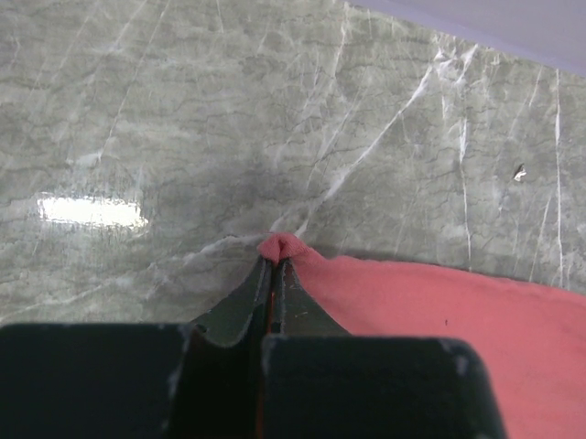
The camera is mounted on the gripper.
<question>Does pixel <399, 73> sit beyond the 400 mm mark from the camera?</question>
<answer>no</answer>
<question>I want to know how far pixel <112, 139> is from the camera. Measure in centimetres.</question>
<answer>19 cm</answer>
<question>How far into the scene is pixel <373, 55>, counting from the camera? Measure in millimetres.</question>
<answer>235 mm</answer>
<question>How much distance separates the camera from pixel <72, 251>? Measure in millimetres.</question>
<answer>183 mm</answer>
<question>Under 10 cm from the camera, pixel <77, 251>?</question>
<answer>no</answer>
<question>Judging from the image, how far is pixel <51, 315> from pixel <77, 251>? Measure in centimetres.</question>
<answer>4 cm</answer>
